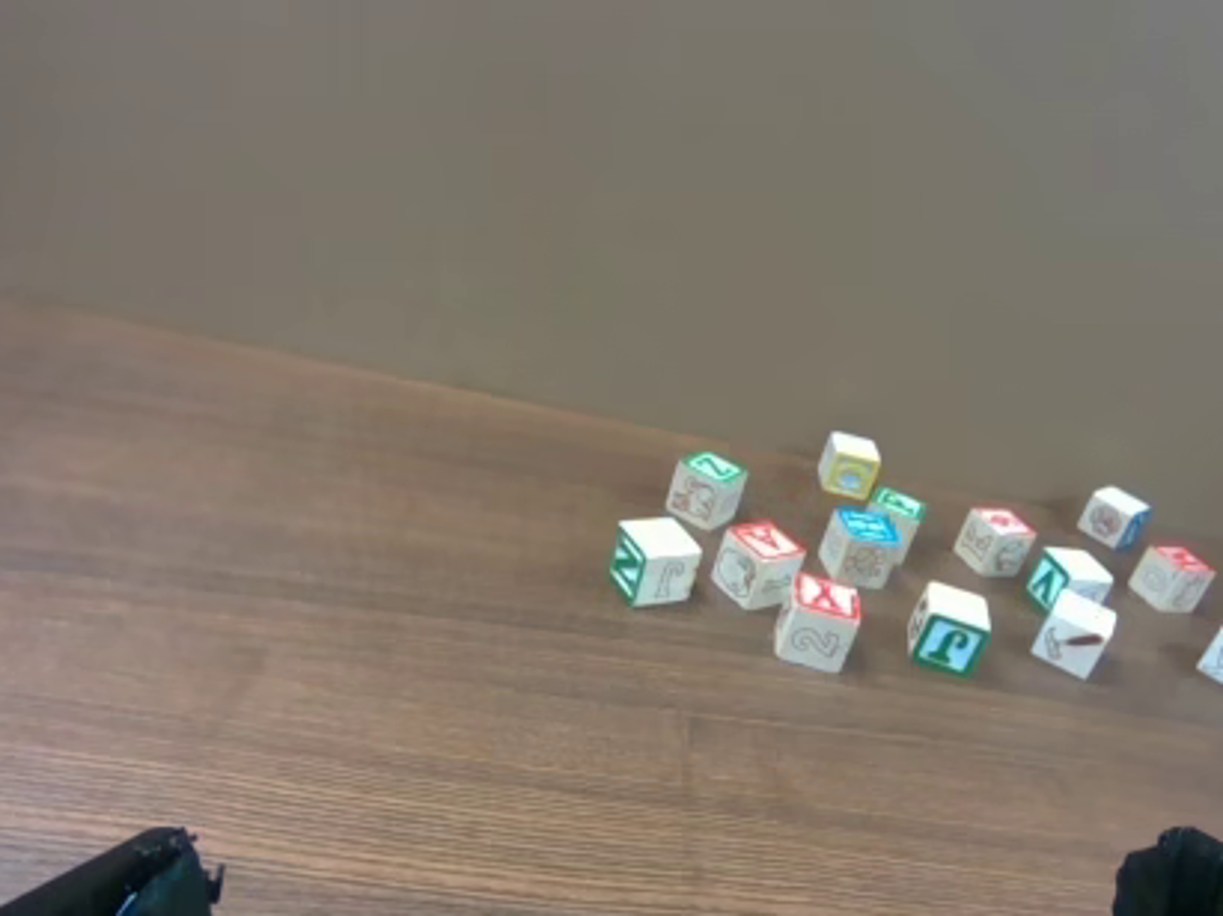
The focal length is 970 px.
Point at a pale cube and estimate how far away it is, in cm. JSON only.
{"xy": [1075, 634], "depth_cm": 48.1}
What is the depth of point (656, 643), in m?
0.423
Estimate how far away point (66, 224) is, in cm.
53.3
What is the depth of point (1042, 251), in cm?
57.1
